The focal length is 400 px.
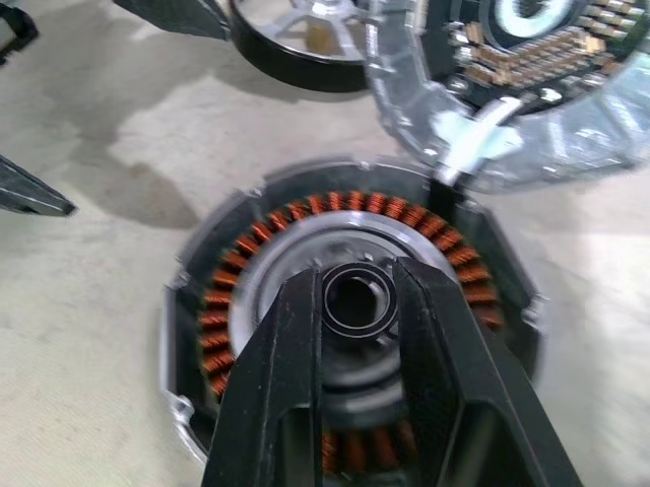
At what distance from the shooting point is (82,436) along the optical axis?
0.121 metres

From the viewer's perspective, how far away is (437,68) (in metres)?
0.109

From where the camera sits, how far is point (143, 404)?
0.123 meters

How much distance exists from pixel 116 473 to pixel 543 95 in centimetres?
15.5

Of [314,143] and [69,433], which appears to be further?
[314,143]

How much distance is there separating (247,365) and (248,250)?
0.187 feet

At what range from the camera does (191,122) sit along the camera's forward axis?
7.43 inches

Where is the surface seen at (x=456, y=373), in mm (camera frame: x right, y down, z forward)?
(20, 20, 60)

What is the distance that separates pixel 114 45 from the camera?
0.231 m

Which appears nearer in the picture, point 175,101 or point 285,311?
point 285,311

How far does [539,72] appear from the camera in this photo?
0.097 m

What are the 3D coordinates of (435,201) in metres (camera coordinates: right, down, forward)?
(0.034, -0.012, 0.118)

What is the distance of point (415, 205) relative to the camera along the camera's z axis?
0.389 ft

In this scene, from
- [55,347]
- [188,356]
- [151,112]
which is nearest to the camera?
[188,356]

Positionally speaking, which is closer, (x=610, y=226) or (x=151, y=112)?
(x=610, y=226)

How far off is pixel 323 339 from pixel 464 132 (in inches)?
2.59

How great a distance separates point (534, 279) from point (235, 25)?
16.7 centimetres

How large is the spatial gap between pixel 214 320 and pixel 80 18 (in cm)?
25.0

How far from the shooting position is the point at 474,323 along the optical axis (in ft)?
0.227

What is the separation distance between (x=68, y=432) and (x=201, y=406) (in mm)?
59

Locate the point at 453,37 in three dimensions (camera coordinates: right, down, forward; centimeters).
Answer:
(3.6, -5.5, 10.6)

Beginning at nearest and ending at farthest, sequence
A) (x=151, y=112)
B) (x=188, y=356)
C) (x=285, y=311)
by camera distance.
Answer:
(x=285, y=311)
(x=188, y=356)
(x=151, y=112)

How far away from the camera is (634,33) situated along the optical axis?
8.6 cm
